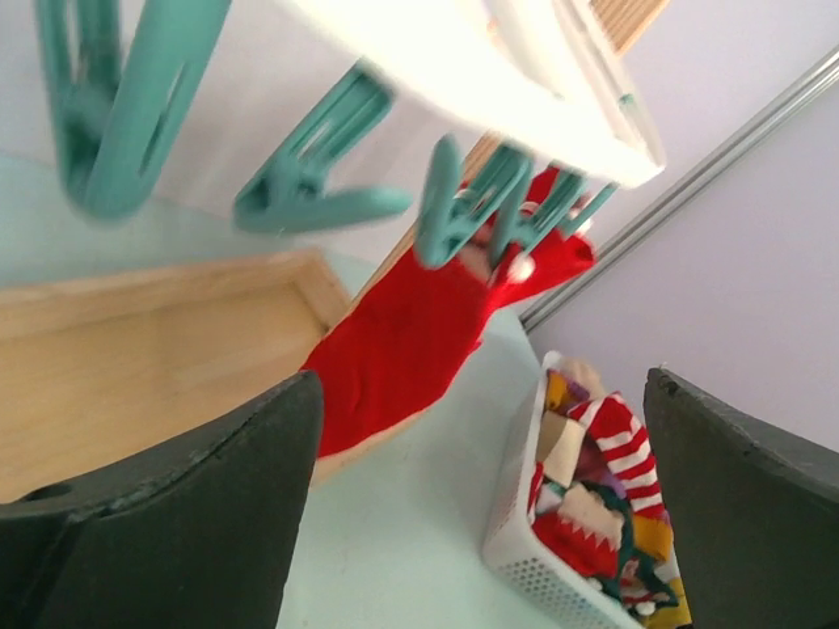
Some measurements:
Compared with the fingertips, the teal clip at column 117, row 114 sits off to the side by 7 cm to the left.
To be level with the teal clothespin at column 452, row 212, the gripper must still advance 7 cm.
